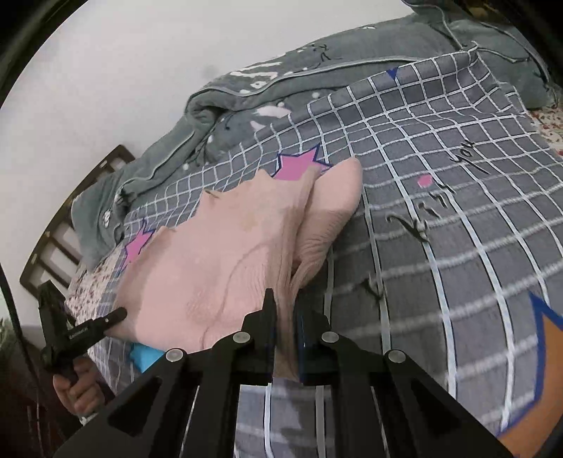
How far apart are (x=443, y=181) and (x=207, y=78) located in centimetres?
90.6

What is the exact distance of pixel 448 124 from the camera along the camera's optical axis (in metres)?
0.212

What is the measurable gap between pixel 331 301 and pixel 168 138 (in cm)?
67.8

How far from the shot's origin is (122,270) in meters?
0.459

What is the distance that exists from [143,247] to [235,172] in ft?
0.976

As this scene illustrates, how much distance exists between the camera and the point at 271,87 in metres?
0.380

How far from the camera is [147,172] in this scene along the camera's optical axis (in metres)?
0.559

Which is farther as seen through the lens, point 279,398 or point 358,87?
point 358,87

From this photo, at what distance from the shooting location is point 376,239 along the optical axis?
168 mm

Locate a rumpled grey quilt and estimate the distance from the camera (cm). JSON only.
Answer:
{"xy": [211, 116], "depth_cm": 45.4}

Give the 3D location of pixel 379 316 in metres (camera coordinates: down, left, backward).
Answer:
(0.050, -0.062, -0.128)

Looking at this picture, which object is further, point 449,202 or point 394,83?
point 394,83

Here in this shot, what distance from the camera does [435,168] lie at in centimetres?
18.9

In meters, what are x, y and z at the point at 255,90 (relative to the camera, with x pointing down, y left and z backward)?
(-0.343, 0.069, -0.408)

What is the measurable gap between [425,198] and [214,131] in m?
0.469

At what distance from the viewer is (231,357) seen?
0.066 meters

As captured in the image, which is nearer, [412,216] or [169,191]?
[412,216]

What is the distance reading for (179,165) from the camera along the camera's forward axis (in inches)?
20.41
